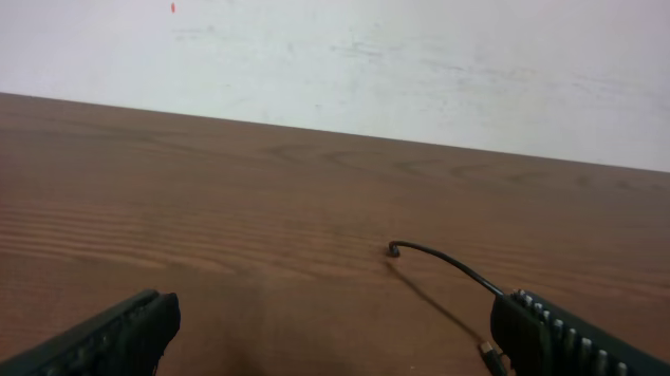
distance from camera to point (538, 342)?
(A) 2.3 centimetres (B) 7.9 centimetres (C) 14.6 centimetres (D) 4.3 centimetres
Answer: (B)
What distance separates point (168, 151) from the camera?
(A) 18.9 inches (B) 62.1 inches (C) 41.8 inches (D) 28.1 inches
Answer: (A)
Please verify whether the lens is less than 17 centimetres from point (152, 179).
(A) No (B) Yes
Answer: (A)
